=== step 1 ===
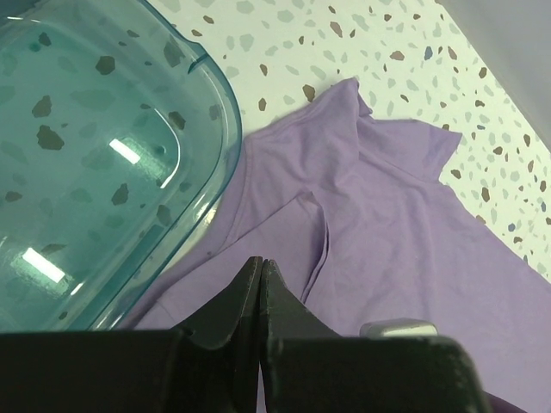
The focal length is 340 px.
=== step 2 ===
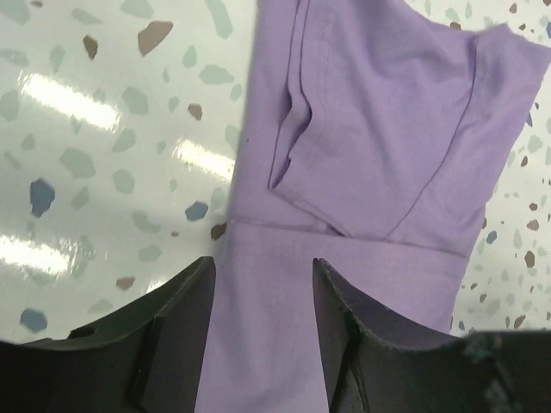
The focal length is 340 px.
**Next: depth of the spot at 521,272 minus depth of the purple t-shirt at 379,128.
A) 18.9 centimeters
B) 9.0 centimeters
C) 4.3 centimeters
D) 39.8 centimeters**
B) 9.0 centimeters

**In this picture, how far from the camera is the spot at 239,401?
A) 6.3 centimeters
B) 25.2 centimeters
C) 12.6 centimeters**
B) 25.2 centimeters

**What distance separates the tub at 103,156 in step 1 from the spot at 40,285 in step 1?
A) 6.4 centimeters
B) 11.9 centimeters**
B) 11.9 centimeters

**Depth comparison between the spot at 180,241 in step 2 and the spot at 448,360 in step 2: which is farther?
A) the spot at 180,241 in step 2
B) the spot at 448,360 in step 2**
A) the spot at 180,241 in step 2

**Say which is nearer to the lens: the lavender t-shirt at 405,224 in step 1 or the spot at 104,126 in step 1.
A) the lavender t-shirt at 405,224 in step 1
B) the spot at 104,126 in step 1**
B) the spot at 104,126 in step 1

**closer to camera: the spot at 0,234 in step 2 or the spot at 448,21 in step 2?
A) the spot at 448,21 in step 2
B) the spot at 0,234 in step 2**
B) the spot at 0,234 in step 2

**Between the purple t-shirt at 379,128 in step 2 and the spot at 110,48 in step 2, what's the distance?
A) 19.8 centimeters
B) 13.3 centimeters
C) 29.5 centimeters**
A) 19.8 centimeters

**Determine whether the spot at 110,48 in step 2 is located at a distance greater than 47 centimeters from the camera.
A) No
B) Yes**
A) No

